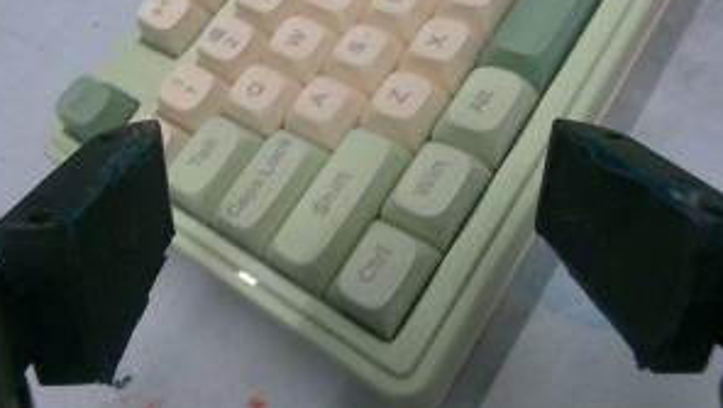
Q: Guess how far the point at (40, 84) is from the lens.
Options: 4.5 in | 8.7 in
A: 8.7 in
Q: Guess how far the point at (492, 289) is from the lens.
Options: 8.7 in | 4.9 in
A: 4.9 in
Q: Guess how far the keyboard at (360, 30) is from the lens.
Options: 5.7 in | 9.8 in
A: 5.7 in
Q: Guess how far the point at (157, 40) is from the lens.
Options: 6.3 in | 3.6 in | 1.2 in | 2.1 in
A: 6.3 in
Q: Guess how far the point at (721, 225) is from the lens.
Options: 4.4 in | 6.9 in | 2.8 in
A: 2.8 in
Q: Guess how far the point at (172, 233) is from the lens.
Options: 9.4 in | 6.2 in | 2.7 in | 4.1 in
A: 4.1 in
